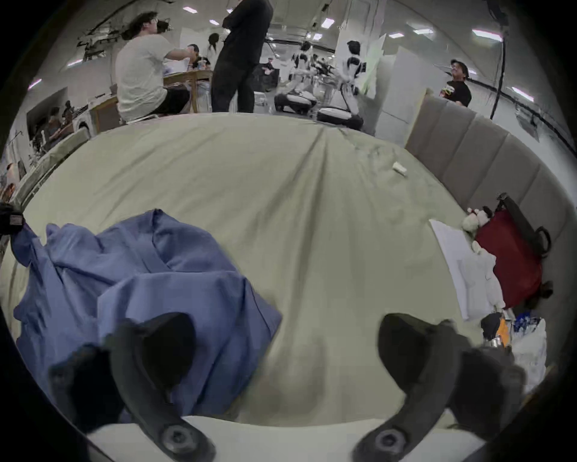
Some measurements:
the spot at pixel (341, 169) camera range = 0.35 m
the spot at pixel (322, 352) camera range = 0.12 m
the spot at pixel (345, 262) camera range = 0.19 m
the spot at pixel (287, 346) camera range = 0.13 m
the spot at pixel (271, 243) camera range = 0.19 m
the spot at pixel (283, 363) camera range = 0.11 m
